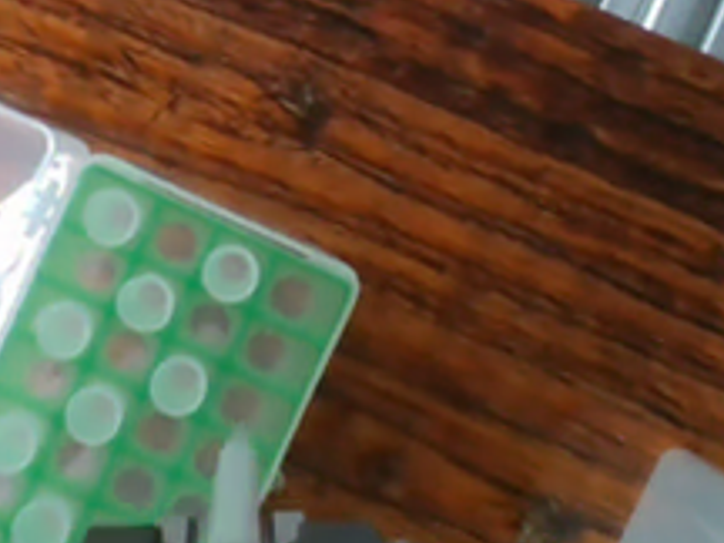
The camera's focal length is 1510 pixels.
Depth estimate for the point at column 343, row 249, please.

56.0 cm.

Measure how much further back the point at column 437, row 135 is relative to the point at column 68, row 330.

14.4 cm.

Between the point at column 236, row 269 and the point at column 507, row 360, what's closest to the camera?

The point at column 236, row 269.

